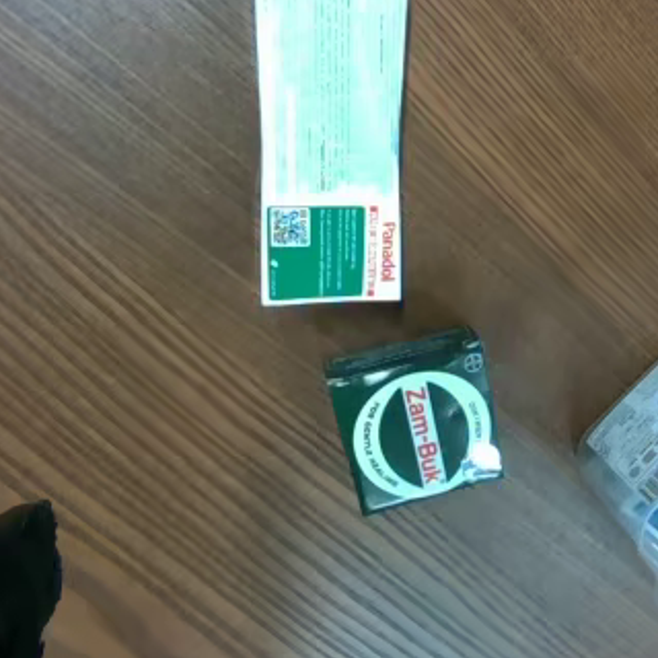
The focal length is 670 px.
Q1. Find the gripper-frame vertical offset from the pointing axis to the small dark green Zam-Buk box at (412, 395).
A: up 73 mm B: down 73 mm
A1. B

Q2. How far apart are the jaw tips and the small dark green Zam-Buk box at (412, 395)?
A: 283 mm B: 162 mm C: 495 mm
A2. B

